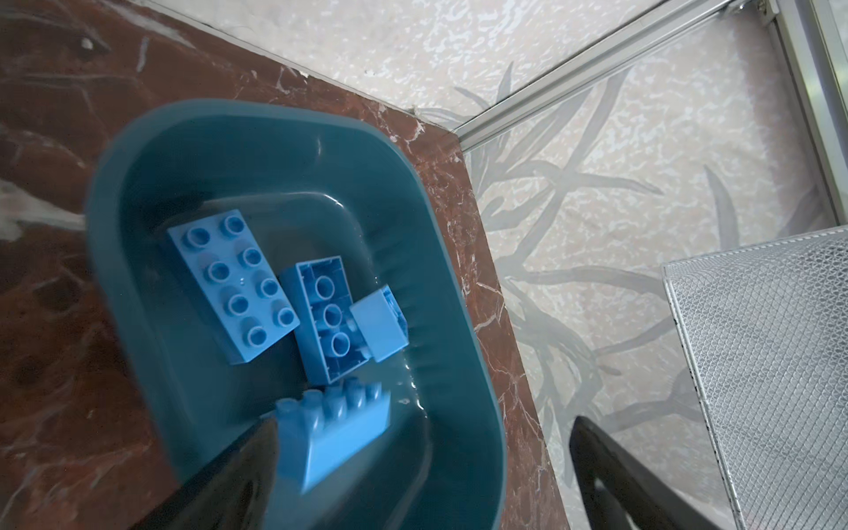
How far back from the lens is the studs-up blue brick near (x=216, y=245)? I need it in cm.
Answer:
13.5
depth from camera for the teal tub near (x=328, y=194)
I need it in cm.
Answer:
20.7
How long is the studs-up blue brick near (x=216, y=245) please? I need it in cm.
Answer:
6.1
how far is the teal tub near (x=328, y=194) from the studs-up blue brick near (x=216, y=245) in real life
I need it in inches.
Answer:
3.4
